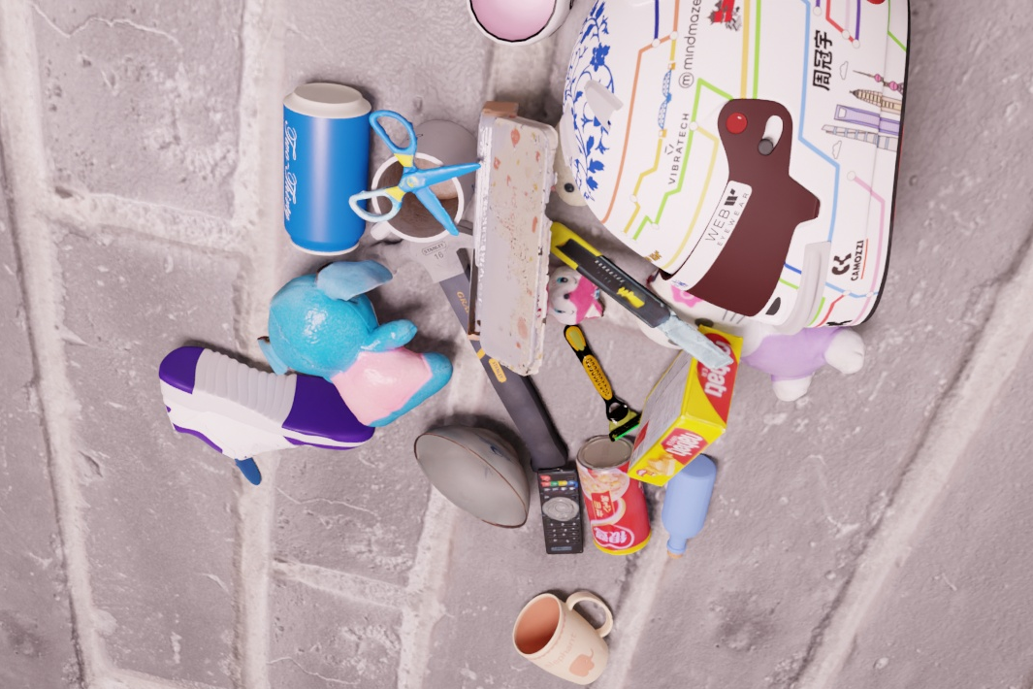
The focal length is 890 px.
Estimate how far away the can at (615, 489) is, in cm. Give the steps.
Edge pixels: (597, 435), (627, 554)
Actual size ≈ 13.6 cm
Apparent size = √((627 − 597)² + (554 − 435)²) = 123 px
Depth = focal length × actual size ÷ apparent size = 890 × 13.6 ÷ 123 = 98.4 cm
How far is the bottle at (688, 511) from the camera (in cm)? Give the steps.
Edge pixels: (700, 454), (675, 557)
Actual size ≈ 11.8 cm
Apparent size = √((700 − 675)² + (557 − 454)²) = 106 px
Depth = focal length × actual size ÷ apparent size = 890 × 11.8 ÷ 106 = 99.1 cm
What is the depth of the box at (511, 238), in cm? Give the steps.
Edge pixels: (517, 104), (501, 364)
Actual size ≈ 22.9 cm
Apparent size = √((517 − 501)² + (364 − 104)²) = 260 px
Depth = focal length × actual size ÷ apparent size = 890 × 22.9 ÷ 260 = 78.4 cm
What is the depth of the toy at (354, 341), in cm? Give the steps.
Edge pixels: (297, 277), (394, 421)
Actual size ≈ 18.1 cm
Apparent size = √((394 − 297)² + (421 − 277)²) = 174 px
Depth = focal length × actual size ÷ apparent size = 890 × 18.1 ÷ 174 = 92.6 cm
